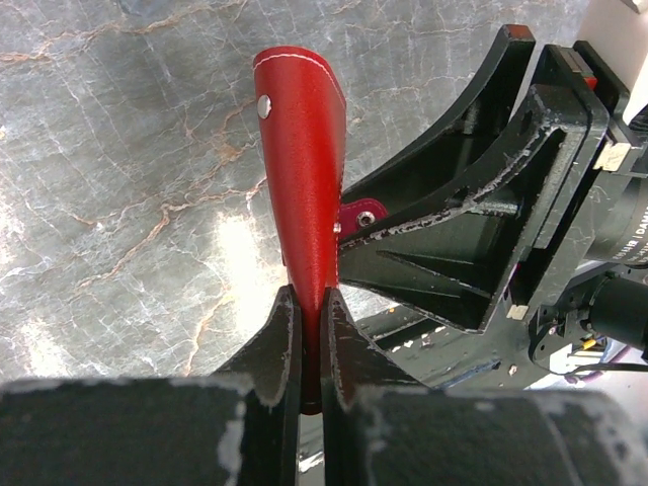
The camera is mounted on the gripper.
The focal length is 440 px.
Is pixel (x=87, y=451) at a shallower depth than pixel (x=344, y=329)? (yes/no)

yes

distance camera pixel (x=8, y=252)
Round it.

Pixel (x=8, y=252) sits about 21 centimeters away.

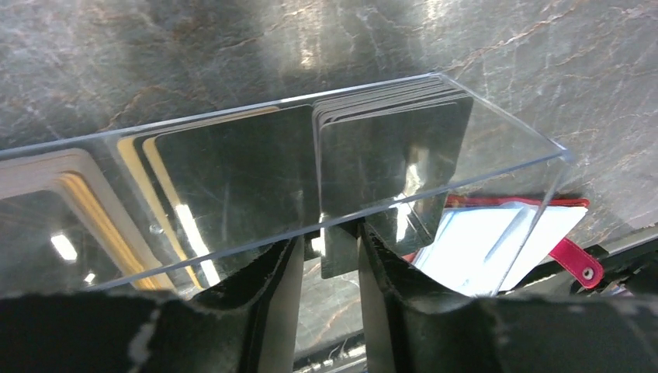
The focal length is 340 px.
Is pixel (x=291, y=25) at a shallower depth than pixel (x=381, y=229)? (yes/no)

yes

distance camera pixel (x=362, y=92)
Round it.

Pixel (x=362, y=92) sits about 13 centimeters away.

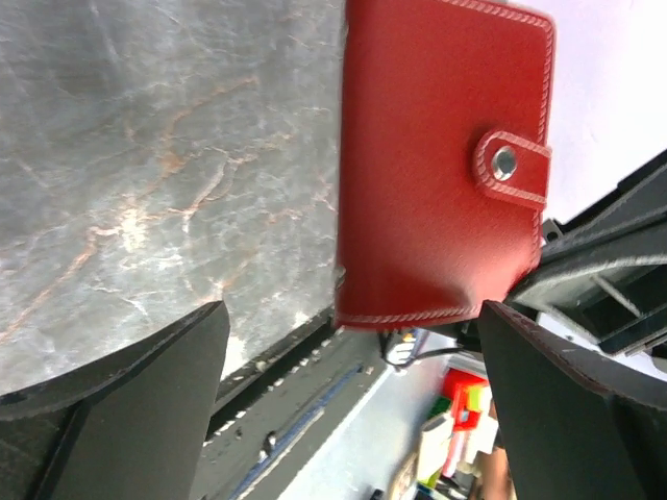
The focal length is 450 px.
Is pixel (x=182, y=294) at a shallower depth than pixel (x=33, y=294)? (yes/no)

no

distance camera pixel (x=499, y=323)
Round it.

Pixel (x=499, y=323) sits about 12 centimeters away.

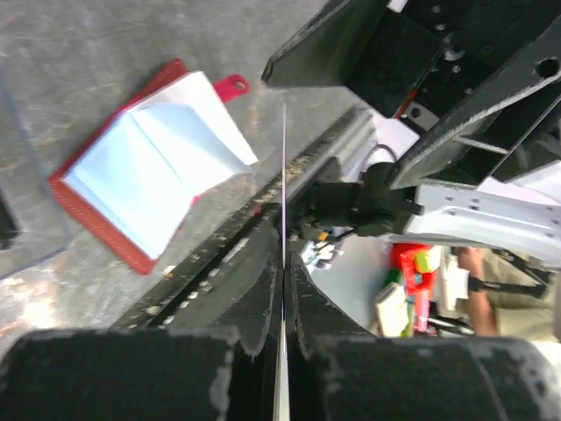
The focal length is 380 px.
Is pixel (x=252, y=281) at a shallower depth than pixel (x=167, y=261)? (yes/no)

no

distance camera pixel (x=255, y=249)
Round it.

Pixel (x=255, y=249) sits about 44 centimeters away.

